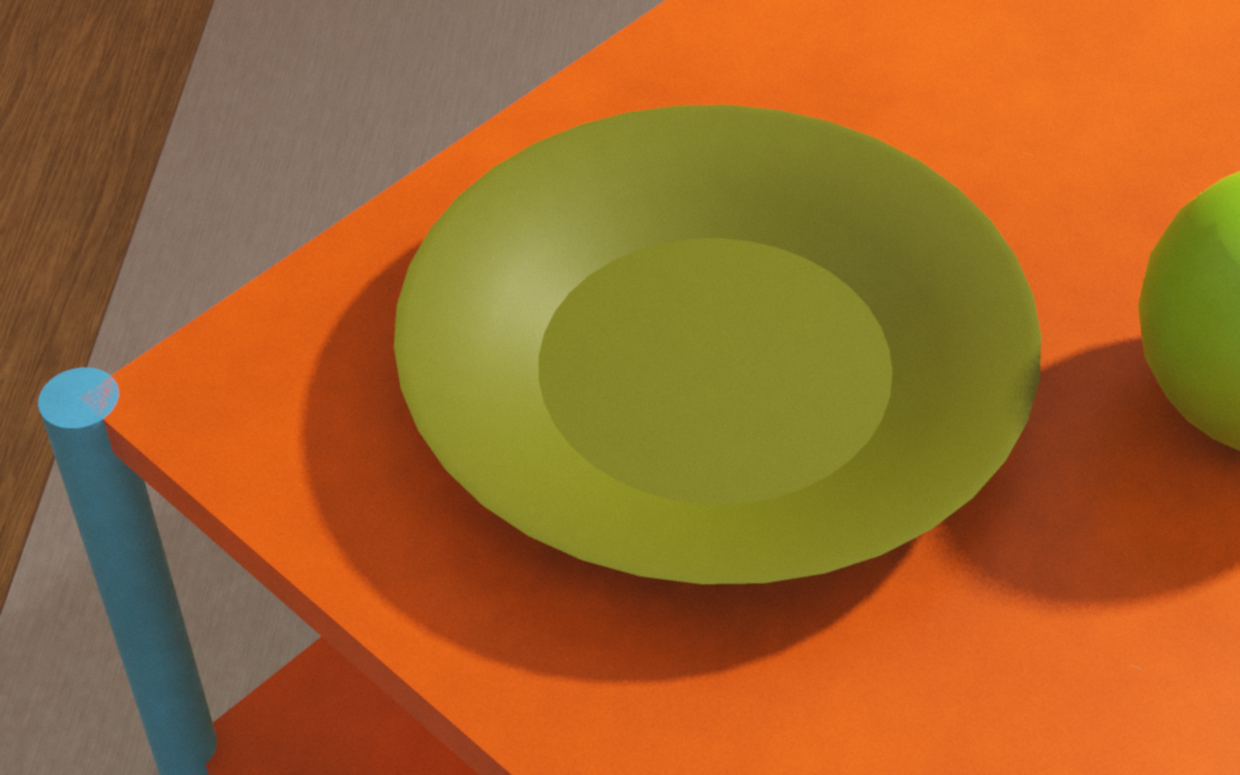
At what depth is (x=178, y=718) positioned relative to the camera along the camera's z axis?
626mm

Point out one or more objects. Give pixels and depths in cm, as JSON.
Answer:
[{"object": "plate", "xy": [718, 344], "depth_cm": 53.4}]

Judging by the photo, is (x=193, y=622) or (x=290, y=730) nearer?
(x=290, y=730)

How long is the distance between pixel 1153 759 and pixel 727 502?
113 mm

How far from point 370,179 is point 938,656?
1.382ft

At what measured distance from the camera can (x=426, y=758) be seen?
0.651m

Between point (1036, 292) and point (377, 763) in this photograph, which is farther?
point (377, 763)

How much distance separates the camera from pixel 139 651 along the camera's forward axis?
0.597 meters

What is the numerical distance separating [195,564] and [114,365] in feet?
0.321

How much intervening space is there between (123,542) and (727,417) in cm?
16.6

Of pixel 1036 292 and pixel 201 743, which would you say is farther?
pixel 201 743

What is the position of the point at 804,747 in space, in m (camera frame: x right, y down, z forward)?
(0.040, 0.078, 0.463)

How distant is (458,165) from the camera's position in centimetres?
58.3

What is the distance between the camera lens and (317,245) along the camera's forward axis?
0.563 metres

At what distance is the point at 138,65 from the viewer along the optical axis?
2137 mm

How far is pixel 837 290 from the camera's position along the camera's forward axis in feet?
1.792

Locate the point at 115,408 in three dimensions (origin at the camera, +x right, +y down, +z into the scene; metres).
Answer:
(-0.125, 0.005, 0.527)

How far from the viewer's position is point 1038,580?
491 millimetres
